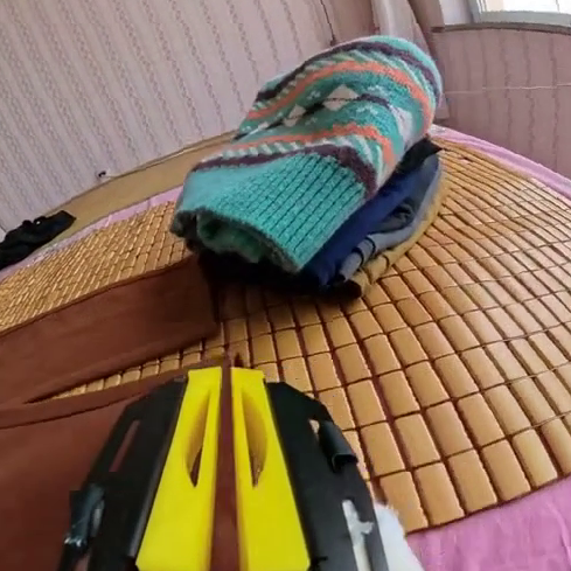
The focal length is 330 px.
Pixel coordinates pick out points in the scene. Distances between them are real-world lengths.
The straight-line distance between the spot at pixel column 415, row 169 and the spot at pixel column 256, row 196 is 9.1 inches.
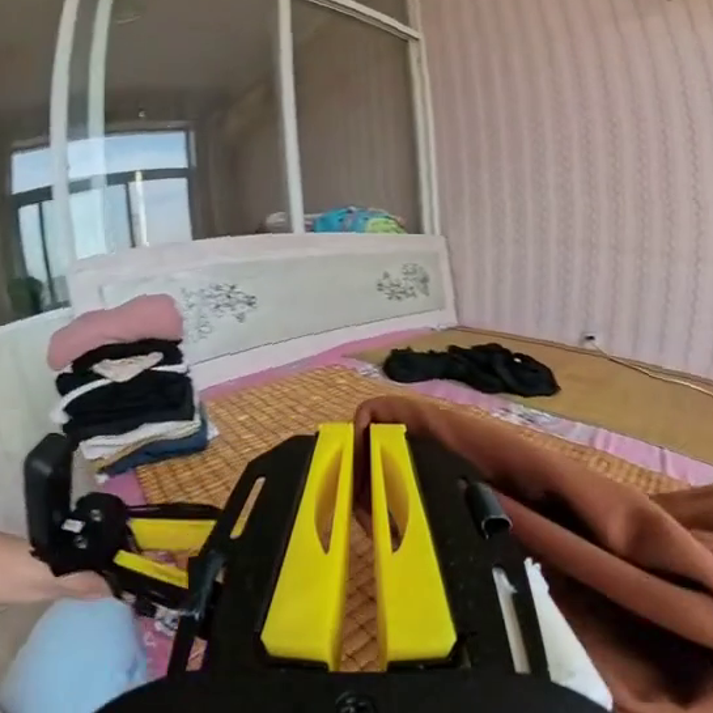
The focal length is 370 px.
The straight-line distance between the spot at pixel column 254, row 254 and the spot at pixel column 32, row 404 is 42.6 inches.
